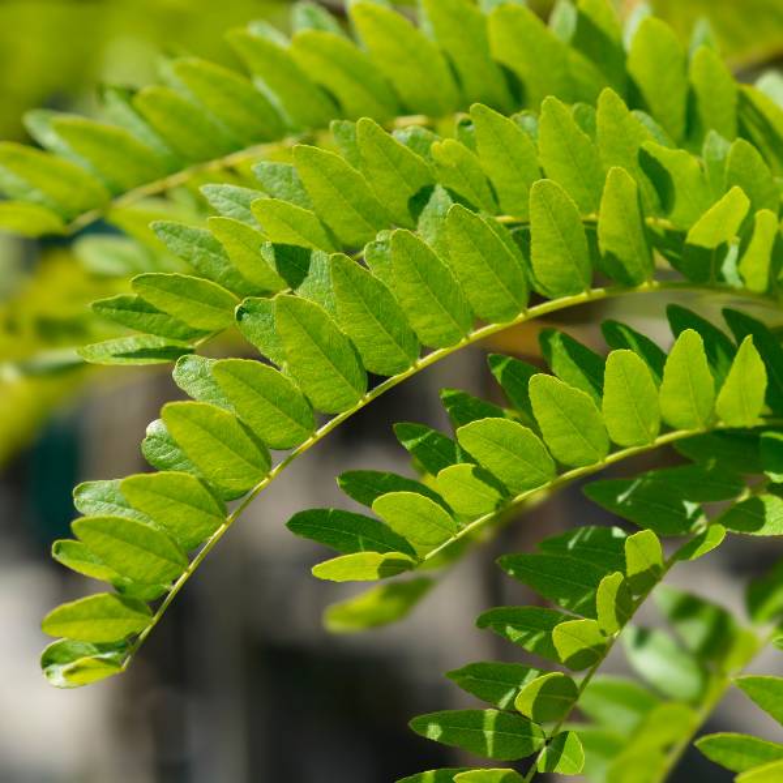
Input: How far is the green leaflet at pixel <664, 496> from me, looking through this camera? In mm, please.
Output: ~312 mm
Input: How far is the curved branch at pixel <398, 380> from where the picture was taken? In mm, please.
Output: ~308 mm
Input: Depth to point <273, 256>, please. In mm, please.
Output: ~306 mm
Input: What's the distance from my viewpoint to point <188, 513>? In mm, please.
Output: ~300 mm
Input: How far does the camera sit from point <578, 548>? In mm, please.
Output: ~303 mm
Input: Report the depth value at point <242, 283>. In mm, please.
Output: ~317 mm
